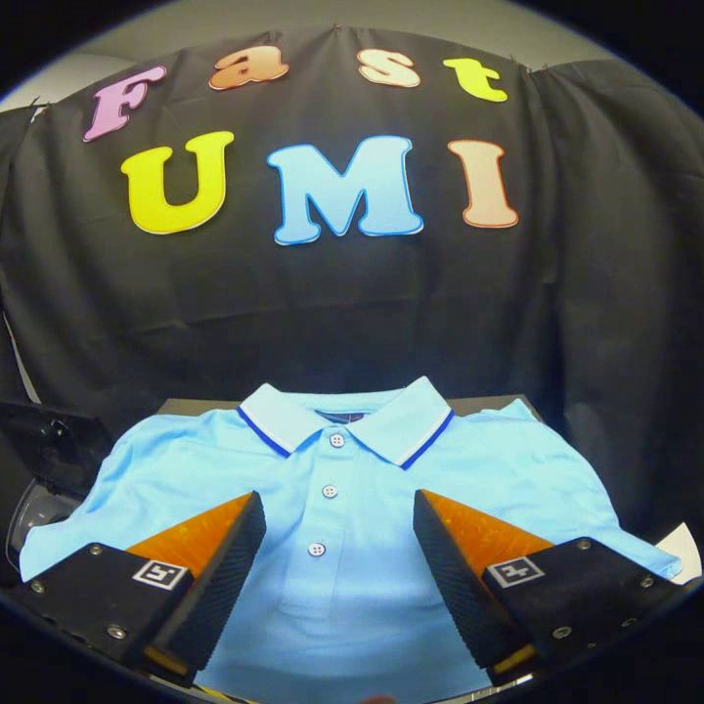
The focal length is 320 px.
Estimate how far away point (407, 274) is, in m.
0.763
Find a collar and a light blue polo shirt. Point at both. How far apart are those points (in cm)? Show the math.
Collar: at (409, 412), depth ≈ 23.5 cm
Light blue polo shirt: at (487, 456), depth ≈ 19.9 cm
Offset in the image plane ≈ 6.0 cm
Depth offset = 23.5 − 19.9 = 3.6 cm
Total distance = √(offset in the image plane² + depth offset²) = √(6.0² + 3.6²) = 7.0 cm
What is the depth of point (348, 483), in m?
0.192
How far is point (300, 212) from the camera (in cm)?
70.3
